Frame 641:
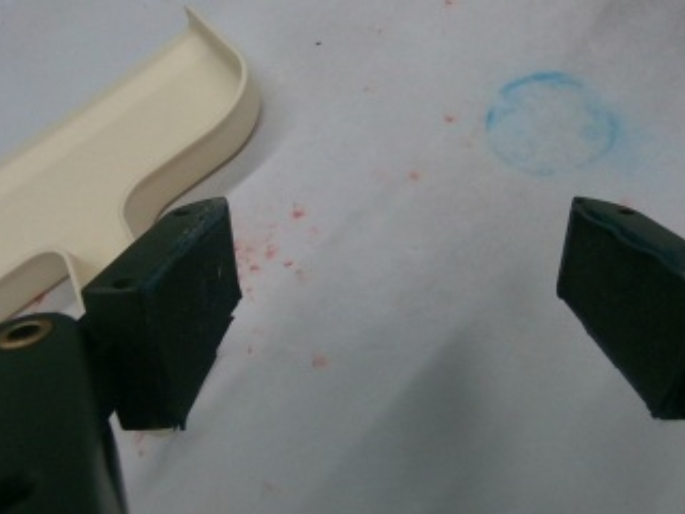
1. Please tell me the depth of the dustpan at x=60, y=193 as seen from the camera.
22.2 centimeters
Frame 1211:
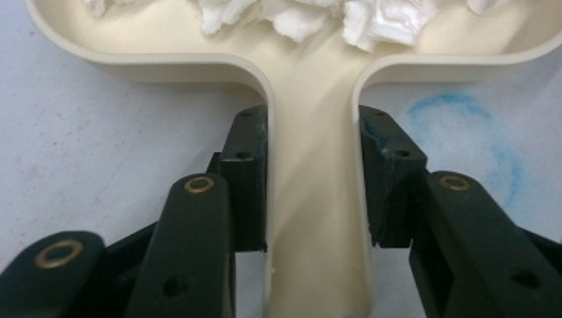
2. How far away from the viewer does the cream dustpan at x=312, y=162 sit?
9.9 centimeters
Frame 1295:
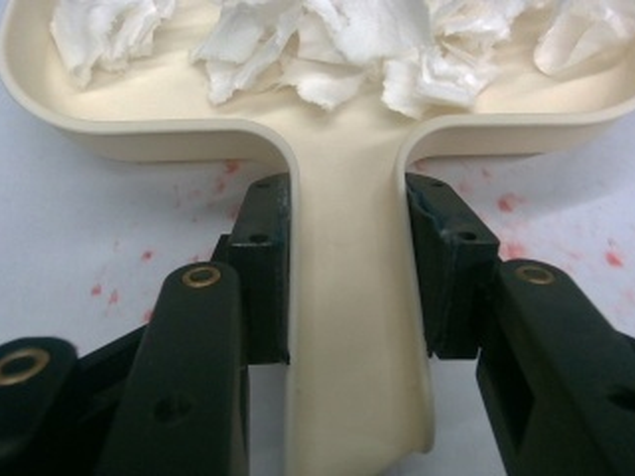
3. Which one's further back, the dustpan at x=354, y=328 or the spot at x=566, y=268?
The spot at x=566, y=268
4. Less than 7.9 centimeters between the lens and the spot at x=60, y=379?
Yep
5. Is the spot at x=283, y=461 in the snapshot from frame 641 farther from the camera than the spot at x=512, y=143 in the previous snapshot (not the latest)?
Yep
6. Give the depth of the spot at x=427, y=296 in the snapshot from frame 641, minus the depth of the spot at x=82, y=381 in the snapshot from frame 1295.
9.0 centimeters
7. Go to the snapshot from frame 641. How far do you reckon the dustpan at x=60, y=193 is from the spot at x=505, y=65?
20.6 centimeters
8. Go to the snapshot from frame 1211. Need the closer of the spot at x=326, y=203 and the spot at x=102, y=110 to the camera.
The spot at x=326, y=203
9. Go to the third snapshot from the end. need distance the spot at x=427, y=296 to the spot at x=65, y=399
10.7 centimeters
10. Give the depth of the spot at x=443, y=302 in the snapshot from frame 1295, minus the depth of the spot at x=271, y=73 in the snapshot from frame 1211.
-3.3 centimeters
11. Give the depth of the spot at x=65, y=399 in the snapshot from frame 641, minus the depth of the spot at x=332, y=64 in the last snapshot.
-4.9 centimeters
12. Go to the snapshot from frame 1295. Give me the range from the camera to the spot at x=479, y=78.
10.9 centimeters
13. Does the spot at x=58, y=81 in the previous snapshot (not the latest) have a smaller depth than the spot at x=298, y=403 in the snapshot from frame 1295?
Nope
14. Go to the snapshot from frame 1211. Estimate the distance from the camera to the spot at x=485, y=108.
11.8 centimeters
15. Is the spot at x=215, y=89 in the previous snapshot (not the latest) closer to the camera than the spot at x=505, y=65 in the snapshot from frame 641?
Yep
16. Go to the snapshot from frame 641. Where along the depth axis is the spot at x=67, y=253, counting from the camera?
17.6 centimeters
